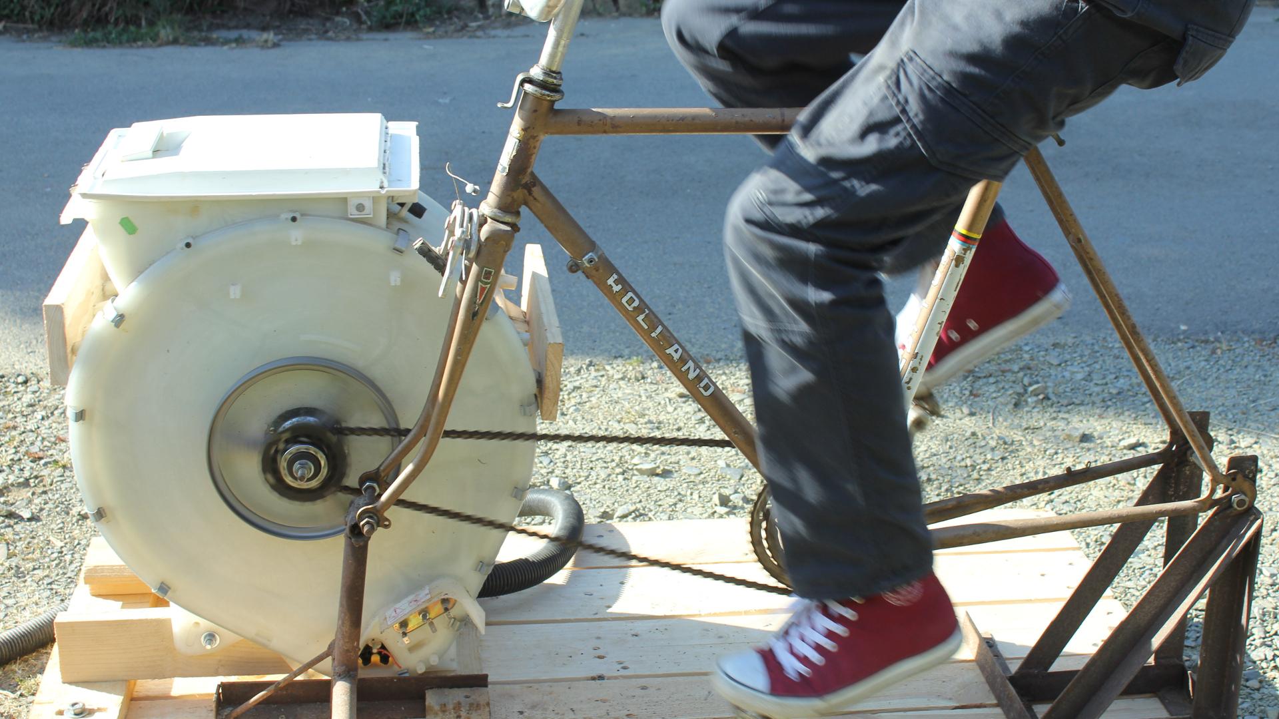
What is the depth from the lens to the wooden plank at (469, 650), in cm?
215.8
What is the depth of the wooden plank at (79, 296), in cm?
186.1
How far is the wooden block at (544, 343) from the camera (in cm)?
200.4
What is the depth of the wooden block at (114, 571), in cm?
215.4
